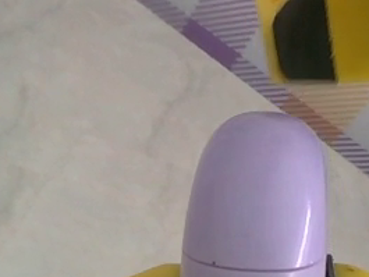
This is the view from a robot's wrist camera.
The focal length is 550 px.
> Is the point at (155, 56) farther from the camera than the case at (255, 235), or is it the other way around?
the point at (155, 56)
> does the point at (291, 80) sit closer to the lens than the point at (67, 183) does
yes
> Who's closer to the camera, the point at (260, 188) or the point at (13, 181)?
the point at (260, 188)
